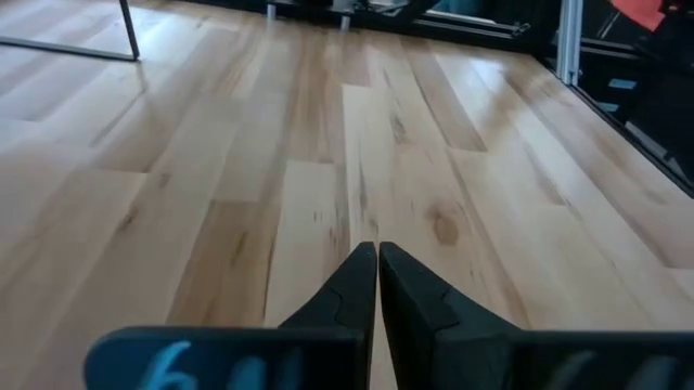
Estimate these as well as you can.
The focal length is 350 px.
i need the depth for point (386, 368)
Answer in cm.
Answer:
16.1 centimetres
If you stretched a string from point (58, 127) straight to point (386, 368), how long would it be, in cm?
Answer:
27.7 centimetres
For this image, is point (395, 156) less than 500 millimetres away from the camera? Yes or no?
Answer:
yes
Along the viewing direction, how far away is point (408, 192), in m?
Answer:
0.259 metres
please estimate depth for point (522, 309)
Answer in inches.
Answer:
7.8 inches
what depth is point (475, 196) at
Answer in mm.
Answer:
267 millimetres
